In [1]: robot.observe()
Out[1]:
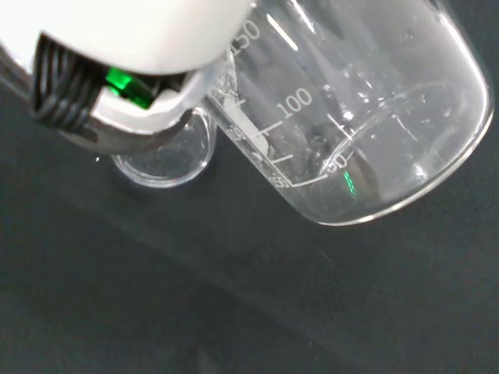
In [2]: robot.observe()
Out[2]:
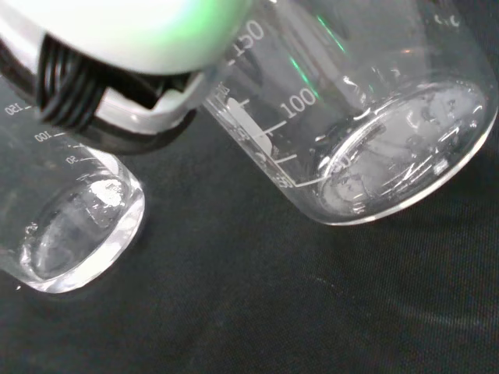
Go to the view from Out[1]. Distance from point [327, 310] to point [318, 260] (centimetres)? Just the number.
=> 2.9
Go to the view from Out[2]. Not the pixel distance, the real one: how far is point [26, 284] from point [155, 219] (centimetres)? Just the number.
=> 6.9
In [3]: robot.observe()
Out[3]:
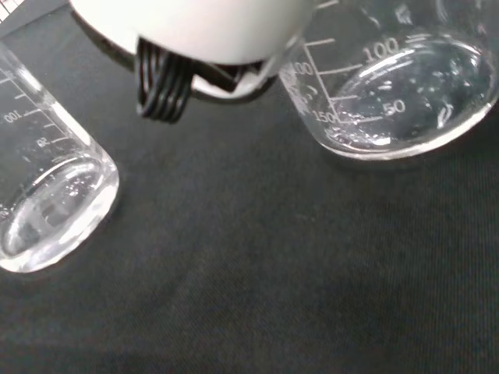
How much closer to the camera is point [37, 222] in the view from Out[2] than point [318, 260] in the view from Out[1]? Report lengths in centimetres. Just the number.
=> 5.6
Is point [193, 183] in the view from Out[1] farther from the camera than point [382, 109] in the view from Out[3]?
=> Yes.
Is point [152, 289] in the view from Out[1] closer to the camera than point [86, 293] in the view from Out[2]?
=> No.
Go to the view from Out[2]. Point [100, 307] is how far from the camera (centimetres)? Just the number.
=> 18.6
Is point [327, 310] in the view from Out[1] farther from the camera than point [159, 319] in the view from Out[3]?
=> Yes.
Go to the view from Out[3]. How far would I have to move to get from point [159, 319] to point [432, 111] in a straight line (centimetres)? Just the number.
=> 10.2
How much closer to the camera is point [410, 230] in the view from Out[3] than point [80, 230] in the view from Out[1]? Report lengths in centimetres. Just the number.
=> 14.6
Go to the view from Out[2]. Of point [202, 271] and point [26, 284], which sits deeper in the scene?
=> point [26, 284]
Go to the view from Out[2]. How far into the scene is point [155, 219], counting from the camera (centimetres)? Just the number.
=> 20.5
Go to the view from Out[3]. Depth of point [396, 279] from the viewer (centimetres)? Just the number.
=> 11.9
